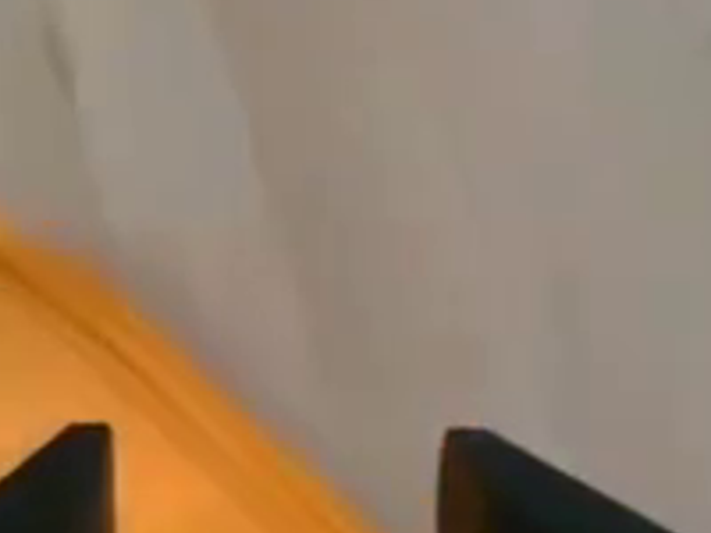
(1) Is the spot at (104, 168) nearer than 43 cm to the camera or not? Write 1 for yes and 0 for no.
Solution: 1
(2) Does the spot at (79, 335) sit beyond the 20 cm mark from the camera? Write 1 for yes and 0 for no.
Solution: 1
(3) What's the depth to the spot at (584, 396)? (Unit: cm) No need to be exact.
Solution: 27 cm
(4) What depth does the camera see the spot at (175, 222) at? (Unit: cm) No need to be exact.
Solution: 30 cm
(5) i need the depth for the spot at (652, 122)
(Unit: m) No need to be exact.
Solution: 0.29 m
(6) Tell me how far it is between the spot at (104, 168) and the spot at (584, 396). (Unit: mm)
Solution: 140 mm
